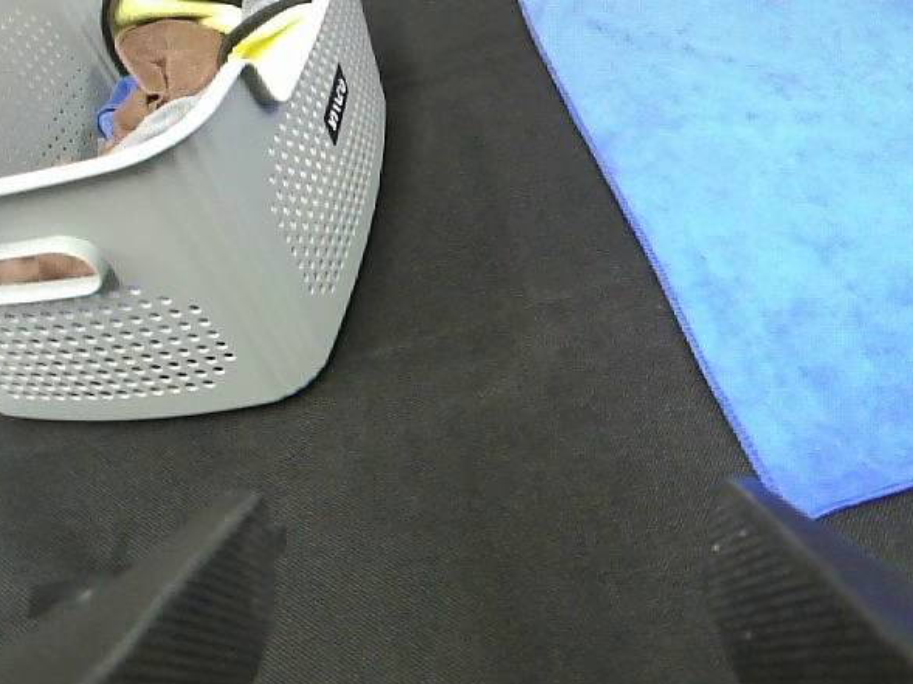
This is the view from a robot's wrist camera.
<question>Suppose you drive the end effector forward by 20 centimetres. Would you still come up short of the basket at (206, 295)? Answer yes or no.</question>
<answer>yes</answer>
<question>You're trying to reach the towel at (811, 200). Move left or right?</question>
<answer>right</answer>
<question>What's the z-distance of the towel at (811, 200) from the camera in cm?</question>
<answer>about 49.5 centimetres</answer>
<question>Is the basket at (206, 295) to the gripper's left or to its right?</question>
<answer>left</answer>
